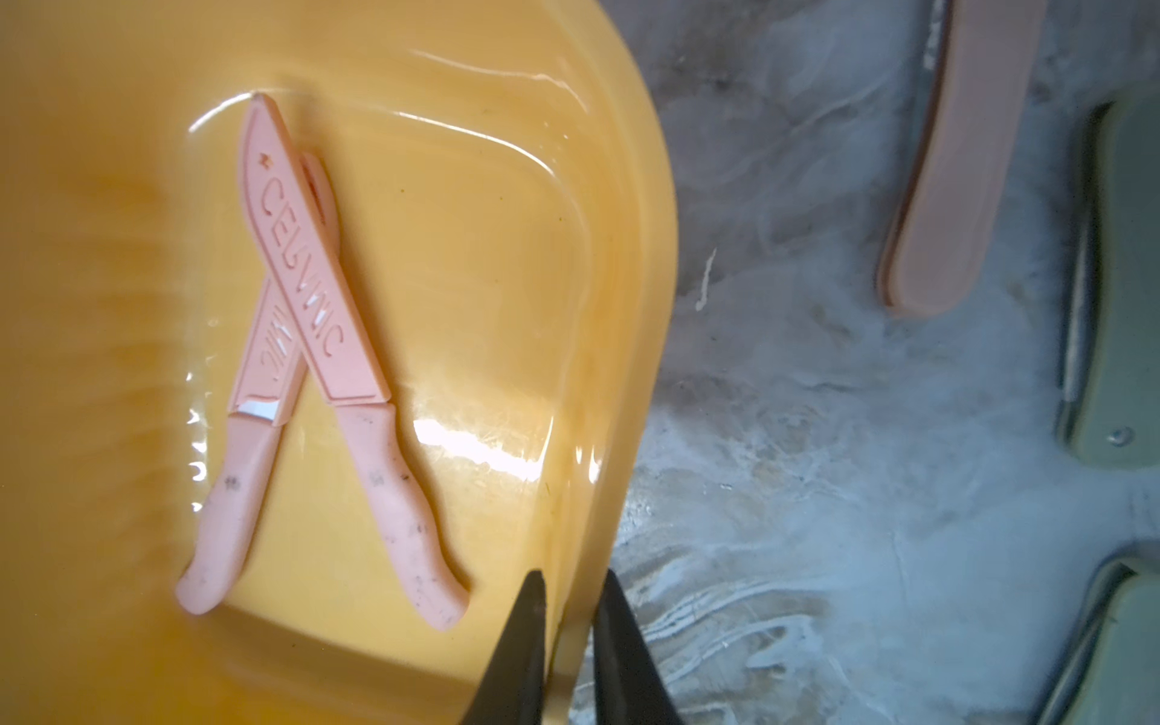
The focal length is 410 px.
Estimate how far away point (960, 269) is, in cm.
11.8
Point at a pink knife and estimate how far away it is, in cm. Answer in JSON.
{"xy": [284, 217], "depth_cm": 11.9}
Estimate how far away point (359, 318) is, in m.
0.13
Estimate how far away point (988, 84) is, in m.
0.11
